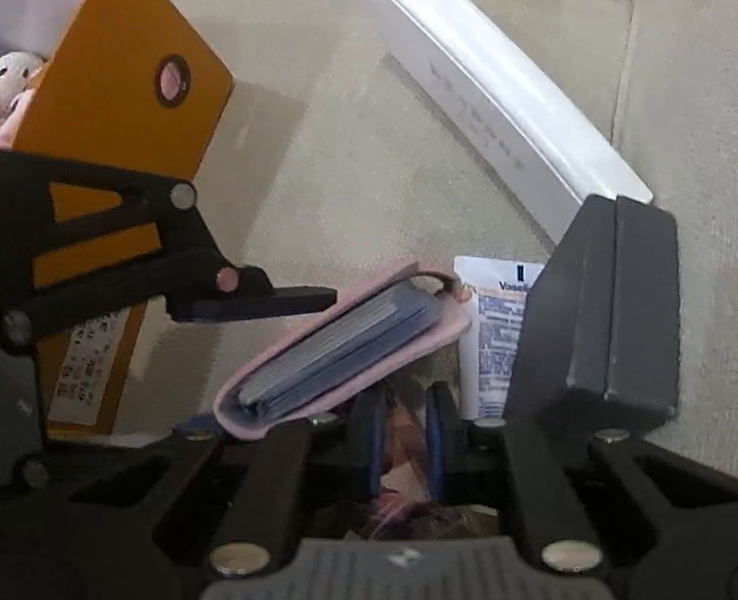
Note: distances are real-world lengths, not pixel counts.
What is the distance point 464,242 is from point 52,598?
0.691 feet

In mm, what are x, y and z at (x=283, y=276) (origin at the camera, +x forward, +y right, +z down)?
(250, -38, -10)

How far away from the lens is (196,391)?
9.33 inches

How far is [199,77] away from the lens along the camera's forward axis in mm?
260

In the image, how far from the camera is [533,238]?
23.0 cm

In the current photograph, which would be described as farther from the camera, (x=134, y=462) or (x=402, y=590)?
(x=134, y=462)

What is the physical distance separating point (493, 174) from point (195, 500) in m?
0.206

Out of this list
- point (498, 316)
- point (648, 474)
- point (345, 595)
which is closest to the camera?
point (345, 595)

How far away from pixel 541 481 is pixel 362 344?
2.80 inches

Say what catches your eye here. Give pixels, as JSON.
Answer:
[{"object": "glossy card", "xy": [406, 425]}]

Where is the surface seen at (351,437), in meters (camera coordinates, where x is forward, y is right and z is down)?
(0.100, -0.003, 0.025)

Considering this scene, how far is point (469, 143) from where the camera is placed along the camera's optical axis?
0.252 metres

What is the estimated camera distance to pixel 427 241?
240 millimetres

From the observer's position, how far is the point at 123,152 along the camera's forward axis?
223mm

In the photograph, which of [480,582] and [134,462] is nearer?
[480,582]

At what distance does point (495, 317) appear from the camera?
20.6 cm

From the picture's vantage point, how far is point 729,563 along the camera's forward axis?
0.050 meters
